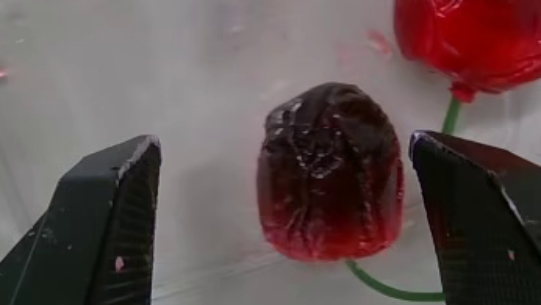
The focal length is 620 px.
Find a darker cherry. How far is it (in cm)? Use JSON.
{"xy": [335, 174], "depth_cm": 9.8}
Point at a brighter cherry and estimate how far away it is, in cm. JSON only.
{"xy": [483, 5], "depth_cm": 10.0}
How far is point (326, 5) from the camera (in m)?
0.12
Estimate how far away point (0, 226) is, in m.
0.12
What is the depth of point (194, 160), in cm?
12.1
